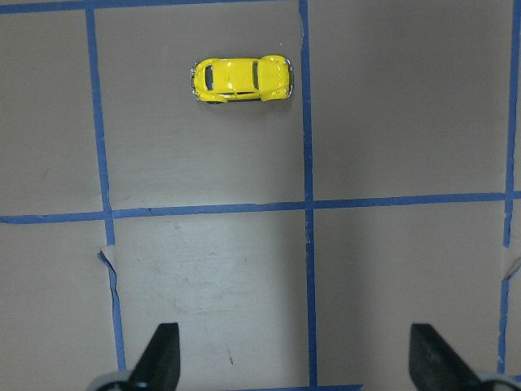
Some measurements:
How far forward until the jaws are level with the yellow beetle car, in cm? About 26.5 cm
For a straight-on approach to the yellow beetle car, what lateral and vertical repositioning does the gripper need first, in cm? 5.7 cm left, 15.6 cm up
